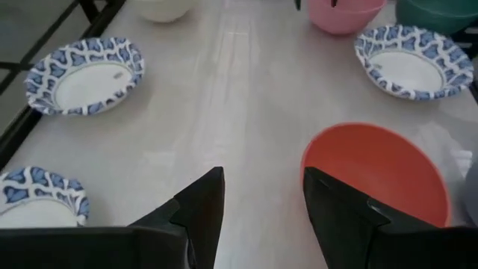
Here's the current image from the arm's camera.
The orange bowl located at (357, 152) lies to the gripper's right.
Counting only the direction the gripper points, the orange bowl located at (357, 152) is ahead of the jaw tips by 19cm.
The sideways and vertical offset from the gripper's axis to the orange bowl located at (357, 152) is 14cm to the right and 7cm down.
